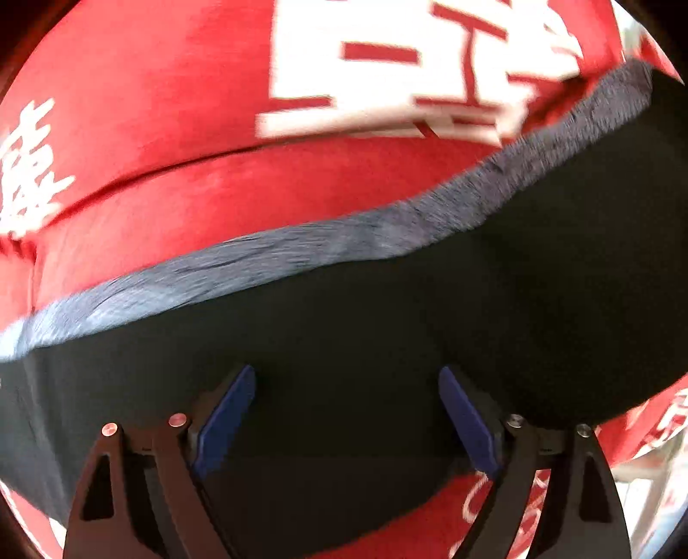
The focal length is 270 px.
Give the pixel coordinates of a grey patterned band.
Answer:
(301, 254)

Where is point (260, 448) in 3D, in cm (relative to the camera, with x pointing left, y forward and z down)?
(4.5, 11.5, 8.0)

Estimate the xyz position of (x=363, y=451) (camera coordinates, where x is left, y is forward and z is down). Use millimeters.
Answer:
(-8, 118, 80)

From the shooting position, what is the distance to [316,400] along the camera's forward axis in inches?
4.98

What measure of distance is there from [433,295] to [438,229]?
44 millimetres

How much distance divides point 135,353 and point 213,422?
0.10 meters

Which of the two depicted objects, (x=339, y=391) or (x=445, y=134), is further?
(x=445, y=134)

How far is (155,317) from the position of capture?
131 millimetres

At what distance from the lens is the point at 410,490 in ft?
0.36

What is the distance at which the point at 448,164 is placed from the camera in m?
0.21

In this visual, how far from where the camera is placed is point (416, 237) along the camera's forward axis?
0.16 m

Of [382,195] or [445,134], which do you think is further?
[445,134]

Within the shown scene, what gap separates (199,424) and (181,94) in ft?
0.62

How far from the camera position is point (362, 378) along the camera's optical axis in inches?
5.18

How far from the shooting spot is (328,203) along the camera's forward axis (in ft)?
0.58

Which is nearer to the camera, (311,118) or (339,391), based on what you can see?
(339,391)

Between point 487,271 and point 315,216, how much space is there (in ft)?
0.39

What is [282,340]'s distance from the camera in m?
0.14
